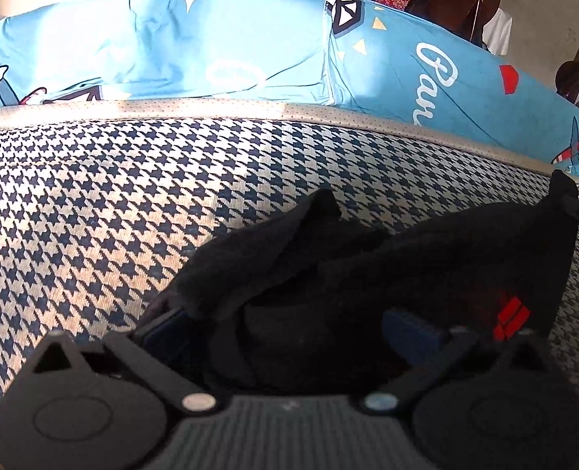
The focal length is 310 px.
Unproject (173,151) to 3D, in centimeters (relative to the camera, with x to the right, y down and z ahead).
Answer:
(-12.8, -9.1, 31.4)

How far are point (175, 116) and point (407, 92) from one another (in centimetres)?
33.1

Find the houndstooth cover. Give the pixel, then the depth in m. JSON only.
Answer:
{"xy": [97, 202], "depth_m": 0.258}

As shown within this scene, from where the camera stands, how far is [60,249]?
220mm

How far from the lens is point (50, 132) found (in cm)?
30.7

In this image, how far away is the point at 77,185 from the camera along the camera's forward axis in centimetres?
26.4

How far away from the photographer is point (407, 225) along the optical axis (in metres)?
0.305

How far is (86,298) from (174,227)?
0.326 feet

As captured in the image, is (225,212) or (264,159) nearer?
(225,212)

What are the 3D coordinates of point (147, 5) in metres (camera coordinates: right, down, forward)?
(-0.187, -0.303, 0.290)

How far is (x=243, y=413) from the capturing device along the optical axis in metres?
0.057

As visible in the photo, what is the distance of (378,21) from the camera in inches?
13.62

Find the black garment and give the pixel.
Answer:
[366,268]

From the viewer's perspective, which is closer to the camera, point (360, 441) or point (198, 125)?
point (360, 441)

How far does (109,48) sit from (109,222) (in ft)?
0.857

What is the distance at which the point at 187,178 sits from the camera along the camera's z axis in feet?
0.965

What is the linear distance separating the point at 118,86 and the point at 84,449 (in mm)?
429

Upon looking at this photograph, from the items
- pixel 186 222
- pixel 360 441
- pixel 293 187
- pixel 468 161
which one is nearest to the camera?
pixel 360 441

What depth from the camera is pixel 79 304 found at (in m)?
0.198
